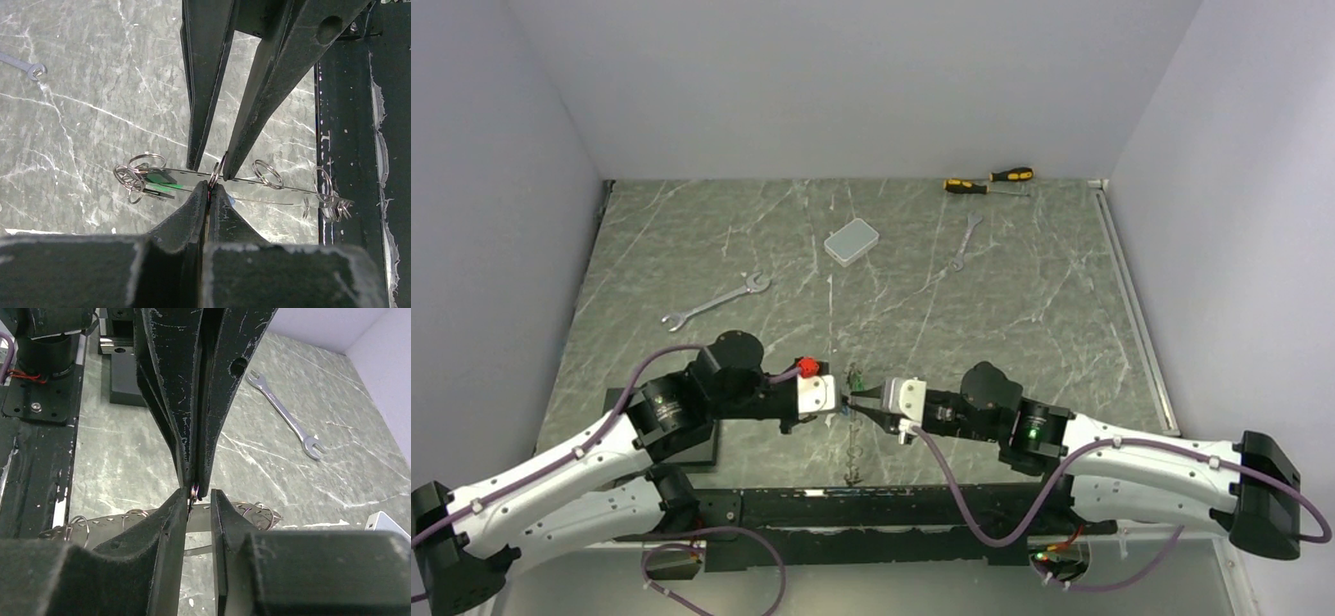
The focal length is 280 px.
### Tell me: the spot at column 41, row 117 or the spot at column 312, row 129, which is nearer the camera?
The spot at column 312, row 129

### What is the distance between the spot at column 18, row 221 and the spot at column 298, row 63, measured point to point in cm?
About 45.6 centimeters

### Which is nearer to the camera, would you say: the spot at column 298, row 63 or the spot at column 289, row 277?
The spot at column 289, row 277

